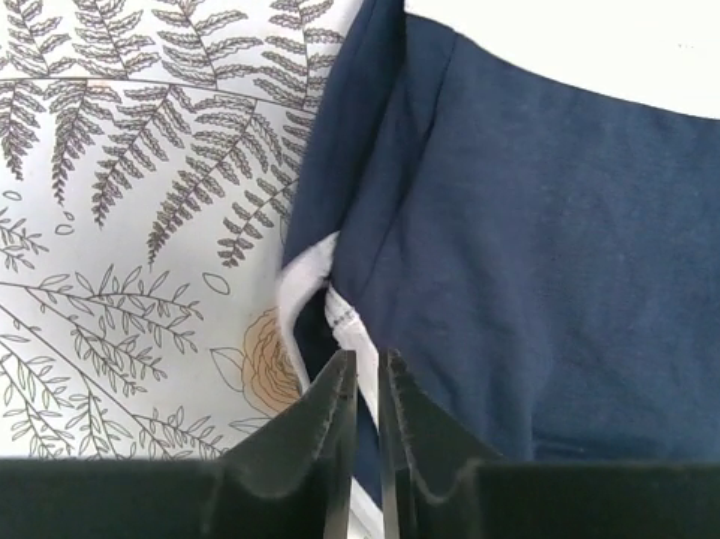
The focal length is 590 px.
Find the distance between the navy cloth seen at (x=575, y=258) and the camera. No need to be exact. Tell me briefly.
The distance from the camera to the navy cloth seen at (x=575, y=258) is 17cm.
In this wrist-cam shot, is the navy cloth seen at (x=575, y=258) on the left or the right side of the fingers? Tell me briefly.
The lateral correction needed for the navy cloth seen at (x=575, y=258) is to the right.
